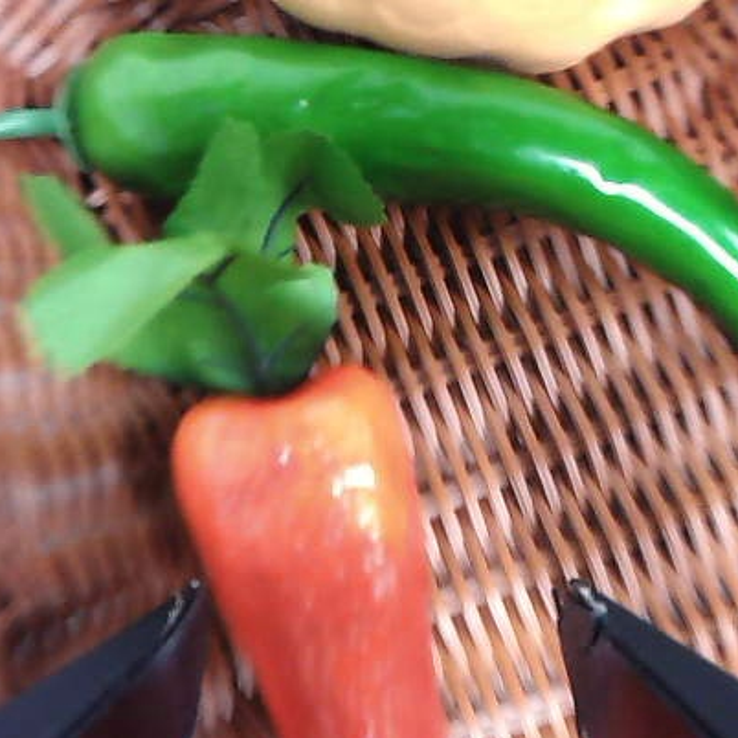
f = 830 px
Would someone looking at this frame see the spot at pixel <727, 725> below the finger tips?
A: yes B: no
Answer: A: yes
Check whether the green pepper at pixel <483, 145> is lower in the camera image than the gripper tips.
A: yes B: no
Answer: B: no
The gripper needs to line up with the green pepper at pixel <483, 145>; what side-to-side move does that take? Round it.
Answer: 2 centimeters right
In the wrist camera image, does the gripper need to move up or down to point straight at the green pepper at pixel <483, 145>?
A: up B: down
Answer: A: up
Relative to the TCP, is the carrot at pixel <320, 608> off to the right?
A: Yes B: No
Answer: B: No
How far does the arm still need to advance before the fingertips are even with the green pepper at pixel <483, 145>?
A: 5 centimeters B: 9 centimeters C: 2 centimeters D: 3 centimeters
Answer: A: 5 centimeters
